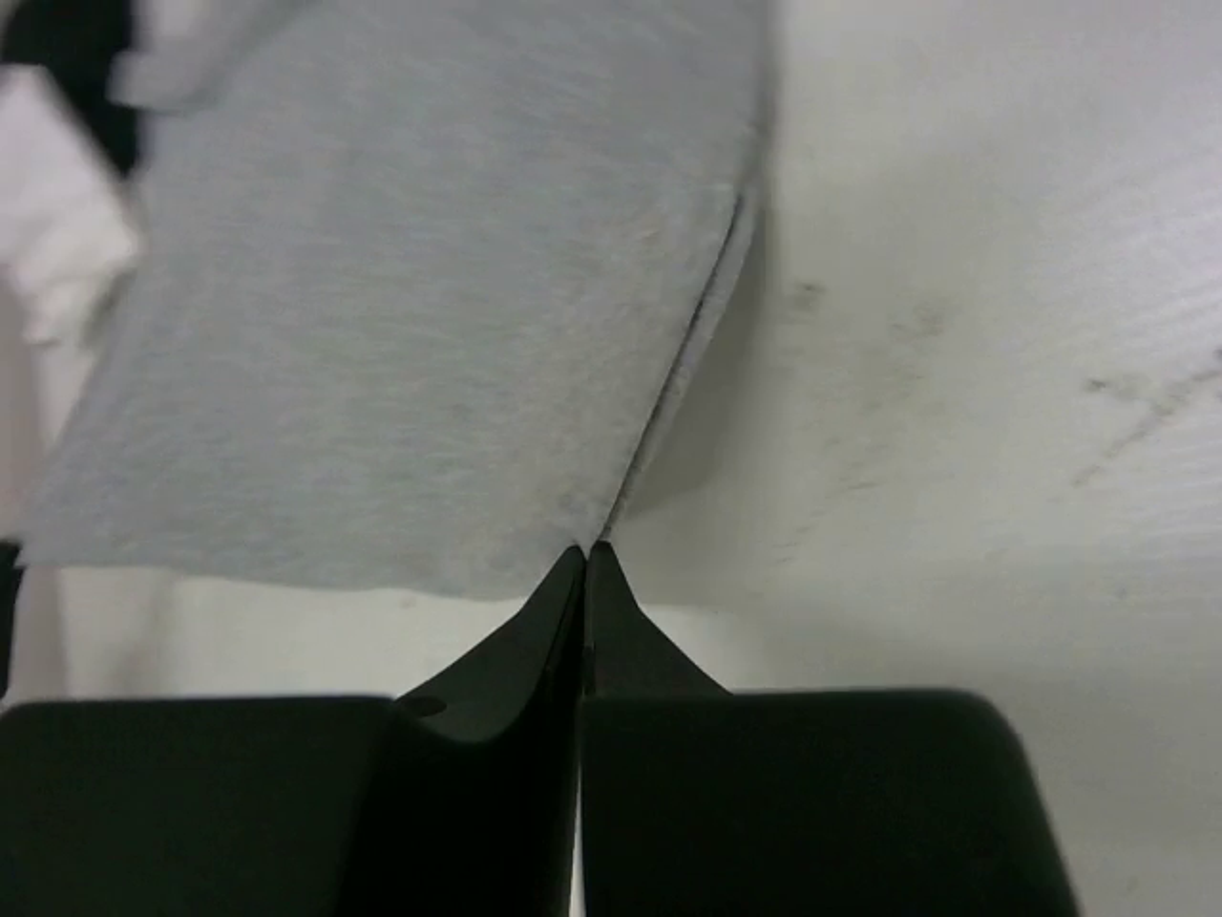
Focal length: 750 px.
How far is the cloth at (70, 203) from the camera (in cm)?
54.2
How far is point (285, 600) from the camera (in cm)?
38.8
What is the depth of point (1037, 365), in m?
0.161
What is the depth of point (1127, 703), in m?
0.152
